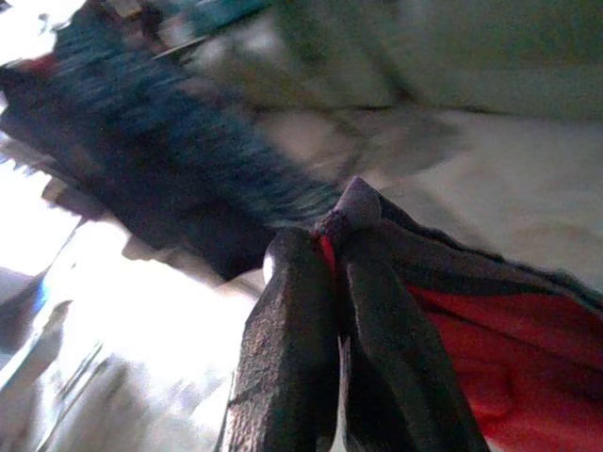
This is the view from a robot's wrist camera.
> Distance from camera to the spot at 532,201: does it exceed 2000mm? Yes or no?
No.
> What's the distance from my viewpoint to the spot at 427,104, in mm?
Its depth is about 914mm.
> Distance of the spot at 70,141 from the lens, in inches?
Its depth is about 14.9in.
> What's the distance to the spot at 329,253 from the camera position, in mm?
About 84mm.
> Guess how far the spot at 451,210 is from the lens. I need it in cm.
Roughly 82.2cm.
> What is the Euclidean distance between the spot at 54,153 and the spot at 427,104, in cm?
About 79.6cm apart.
